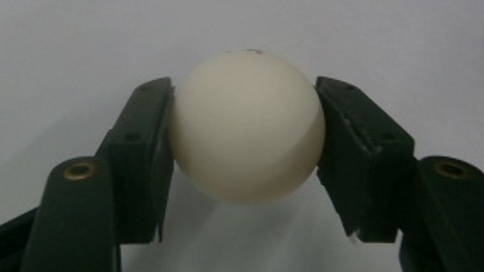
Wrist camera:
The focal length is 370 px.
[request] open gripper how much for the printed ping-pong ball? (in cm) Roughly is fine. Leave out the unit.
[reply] 3
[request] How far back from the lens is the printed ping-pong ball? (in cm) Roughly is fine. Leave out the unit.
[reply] 7
